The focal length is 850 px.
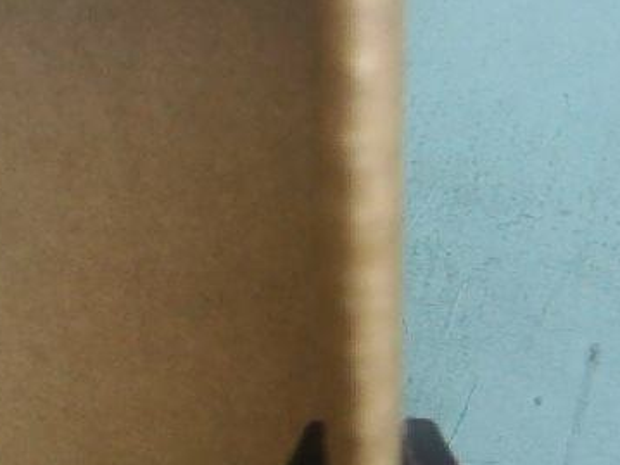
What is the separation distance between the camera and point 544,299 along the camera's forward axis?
1.412ft

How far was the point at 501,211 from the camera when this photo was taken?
1.472 ft

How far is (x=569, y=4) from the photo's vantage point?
1.610 ft

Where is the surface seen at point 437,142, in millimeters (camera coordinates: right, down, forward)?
(70, -49, 465)

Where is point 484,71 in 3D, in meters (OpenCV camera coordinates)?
(0.098, -0.090, 0.478)

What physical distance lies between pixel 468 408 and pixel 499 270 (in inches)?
2.92

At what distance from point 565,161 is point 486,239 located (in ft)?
0.208

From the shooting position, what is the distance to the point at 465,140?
1.523 feet

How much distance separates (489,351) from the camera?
422 millimetres

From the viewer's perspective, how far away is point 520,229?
0.444 metres

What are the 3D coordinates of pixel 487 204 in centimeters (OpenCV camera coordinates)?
(9.5, -1.5, 45.0)

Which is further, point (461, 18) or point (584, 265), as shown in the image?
point (461, 18)

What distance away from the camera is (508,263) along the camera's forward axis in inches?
17.25

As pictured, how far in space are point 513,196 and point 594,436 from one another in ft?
0.427

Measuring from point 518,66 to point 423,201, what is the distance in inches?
3.89

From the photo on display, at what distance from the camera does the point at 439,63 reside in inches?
18.97

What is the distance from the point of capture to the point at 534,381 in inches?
16.37

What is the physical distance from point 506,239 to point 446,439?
11.0cm

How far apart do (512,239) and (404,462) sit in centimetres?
35.5
